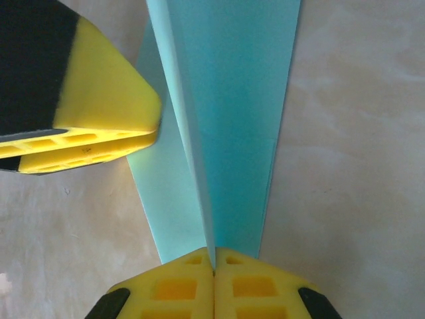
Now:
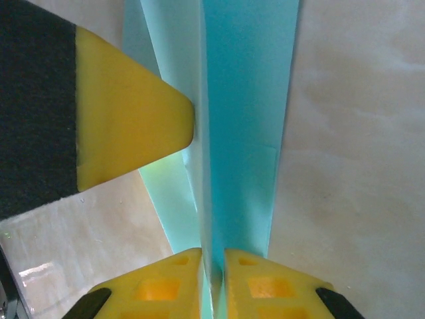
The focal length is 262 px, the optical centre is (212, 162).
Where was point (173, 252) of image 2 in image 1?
[156, 248]
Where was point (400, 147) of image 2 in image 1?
[400, 146]
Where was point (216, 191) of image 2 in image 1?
[215, 183]
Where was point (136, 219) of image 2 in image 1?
[122, 213]
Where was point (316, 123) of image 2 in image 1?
[323, 122]
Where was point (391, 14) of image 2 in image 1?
[397, 36]
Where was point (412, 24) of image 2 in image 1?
[414, 45]
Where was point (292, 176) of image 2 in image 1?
[294, 171]
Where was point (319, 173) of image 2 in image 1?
[321, 169]
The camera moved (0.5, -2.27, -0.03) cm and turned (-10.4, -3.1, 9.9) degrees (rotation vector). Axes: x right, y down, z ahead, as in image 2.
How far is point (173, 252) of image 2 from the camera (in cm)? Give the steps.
Same point in image 1: (156, 248)
Lens distortion: small
Corrected for the turn = (156, 248) rotated by (10.4, 3.1, -9.9) degrees = (184, 204)
Parallax in y = 204 - 252 = -48 px
Pixels from centre = 204 - 162 = 42 px
Depth = (focal length * move down - pixels from centre * move ahead) / parallax = (262 * (-2.27) - 42 * (-0.03)) / (-48) = (-594.74 - (-1.26)) / (-48) = -593.48 / (-48) = 12.4 cm
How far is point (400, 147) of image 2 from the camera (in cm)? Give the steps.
Same point in image 1: (400, 146)
Lens distortion: small
Corrected for the turn = (400, 146) rotated by (10.4, 3.1, -9.9) degrees = (420, 59)
Parallax in y = 59 - 147 = -88 px
Pixels from centre = 59 - 162 = -103 px
Depth = (focal length * move down - pixels from centre * move ahead) / parallax = (262 * (-2.27) - (-103) * (-0.03)) / (-88) = (-594.74 - 3.09) / (-88) = -597.83 / (-88) = 6.8 cm
